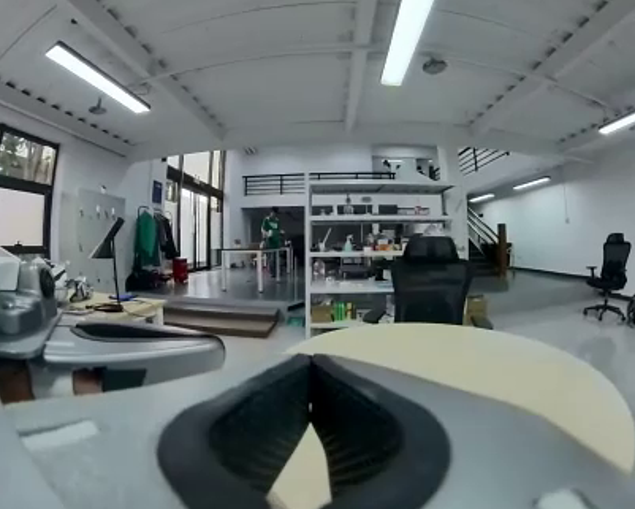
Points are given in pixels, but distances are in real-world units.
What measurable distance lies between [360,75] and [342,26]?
0.480 metres

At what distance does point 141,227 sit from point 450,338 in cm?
460.7

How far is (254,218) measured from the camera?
537.8 centimetres

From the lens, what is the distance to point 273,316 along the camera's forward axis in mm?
3108

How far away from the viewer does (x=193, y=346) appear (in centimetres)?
12.8

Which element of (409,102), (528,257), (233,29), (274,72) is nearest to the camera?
(233,29)

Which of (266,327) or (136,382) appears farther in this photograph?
(266,327)

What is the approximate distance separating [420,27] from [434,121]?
2.226m

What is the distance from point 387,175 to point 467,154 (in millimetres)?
2121

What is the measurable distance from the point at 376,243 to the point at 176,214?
4.418 metres

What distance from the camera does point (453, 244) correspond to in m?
1.347

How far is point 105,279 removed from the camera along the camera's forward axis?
2.699 metres

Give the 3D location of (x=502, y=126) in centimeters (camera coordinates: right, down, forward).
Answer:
(285.8, -191.5, 281.4)

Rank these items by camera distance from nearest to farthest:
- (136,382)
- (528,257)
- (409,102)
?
(136,382), (409,102), (528,257)

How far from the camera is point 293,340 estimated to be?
269.5 centimetres

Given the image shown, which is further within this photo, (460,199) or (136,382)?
(460,199)

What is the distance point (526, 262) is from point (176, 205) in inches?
319.09

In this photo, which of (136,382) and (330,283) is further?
(330,283)

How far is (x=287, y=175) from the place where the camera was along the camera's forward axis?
500.4 cm

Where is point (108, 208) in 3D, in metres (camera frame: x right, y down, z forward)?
(-3.002, -0.611, 2.726)

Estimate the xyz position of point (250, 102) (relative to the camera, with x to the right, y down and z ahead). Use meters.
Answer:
(-0.818, -1.857, 2.533)

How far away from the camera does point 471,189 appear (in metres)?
4.823

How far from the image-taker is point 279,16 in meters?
1.319
